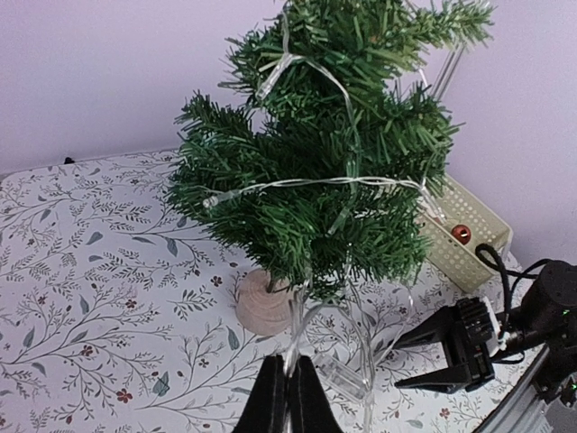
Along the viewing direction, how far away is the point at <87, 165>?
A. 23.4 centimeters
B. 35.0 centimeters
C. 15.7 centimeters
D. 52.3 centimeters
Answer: D.
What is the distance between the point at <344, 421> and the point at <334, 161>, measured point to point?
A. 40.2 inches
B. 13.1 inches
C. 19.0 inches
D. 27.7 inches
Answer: B.
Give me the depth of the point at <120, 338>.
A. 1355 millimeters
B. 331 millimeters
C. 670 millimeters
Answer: B.
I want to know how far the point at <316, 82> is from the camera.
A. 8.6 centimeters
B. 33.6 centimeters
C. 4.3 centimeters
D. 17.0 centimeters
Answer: D.
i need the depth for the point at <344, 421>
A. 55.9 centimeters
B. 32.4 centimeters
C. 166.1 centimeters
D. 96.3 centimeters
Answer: B.
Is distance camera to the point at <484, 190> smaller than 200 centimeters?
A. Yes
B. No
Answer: A.
